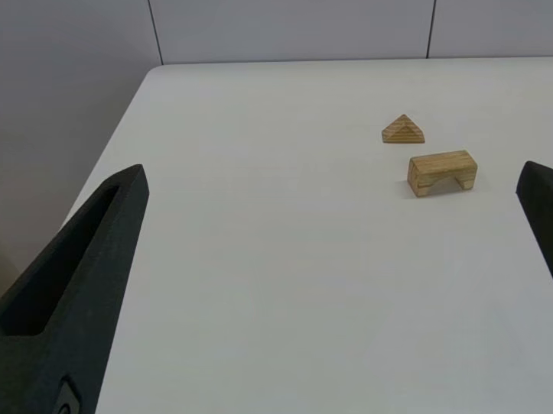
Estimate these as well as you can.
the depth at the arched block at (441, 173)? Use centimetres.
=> The camera is 46.4 centimetres from the arched block at (441, 173).
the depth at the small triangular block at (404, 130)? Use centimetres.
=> The camera is 55.0 centimetres from the small triangular block at (404, 130).
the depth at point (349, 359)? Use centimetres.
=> The camera is 35.5 centimetres from point (349, 359).
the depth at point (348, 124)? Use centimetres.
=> The camera is 58.8 centimetres from point (348, 124).
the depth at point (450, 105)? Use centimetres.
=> The camera is 60.8 centimetres from point (450, 105).
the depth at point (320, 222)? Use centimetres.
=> The camera is 46.4 centimetres from point (320, 222).
